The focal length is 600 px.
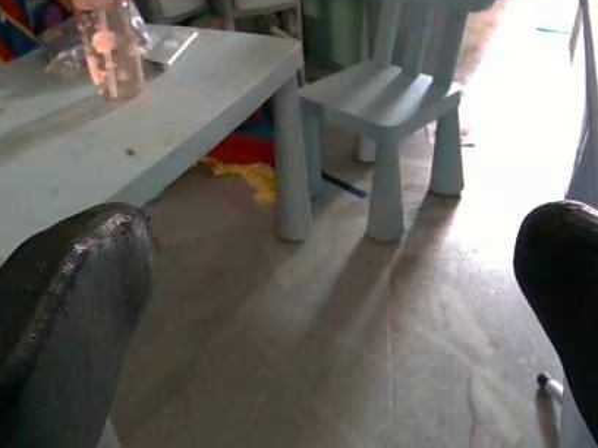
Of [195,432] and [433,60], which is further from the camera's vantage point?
[433,60]

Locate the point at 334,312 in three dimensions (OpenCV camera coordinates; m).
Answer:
(0.065, 0.161, 1.100)

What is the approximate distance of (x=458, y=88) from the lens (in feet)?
4.132

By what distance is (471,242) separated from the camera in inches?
48.78

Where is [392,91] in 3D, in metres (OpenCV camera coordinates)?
(0.196, -0.281, 1.247)

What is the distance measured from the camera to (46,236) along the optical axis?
79 mm

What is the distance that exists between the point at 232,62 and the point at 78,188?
1.344 feet

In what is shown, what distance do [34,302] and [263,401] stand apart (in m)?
0.931

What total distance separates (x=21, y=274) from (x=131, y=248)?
23 millimetres

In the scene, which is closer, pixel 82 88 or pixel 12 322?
pixel 12 322

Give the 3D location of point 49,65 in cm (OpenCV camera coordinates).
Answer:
(-42.5, -27.0, 99.3)

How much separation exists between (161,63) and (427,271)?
0.632 m

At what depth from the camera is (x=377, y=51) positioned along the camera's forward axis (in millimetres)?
1379

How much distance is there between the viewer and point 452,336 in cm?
104.6

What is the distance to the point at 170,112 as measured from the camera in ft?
2.771

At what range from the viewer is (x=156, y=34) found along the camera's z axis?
1105 mm

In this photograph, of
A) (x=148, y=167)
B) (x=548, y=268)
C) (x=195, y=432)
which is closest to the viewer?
(x=548, y=268)

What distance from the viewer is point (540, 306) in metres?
0.100

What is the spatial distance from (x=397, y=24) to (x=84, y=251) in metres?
1.367

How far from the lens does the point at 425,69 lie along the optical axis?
133.6 cm

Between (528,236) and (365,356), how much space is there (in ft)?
3.103

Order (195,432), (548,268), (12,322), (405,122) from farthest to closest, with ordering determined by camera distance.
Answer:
(405,122)
(195,432)
(548,268)
(12,322)
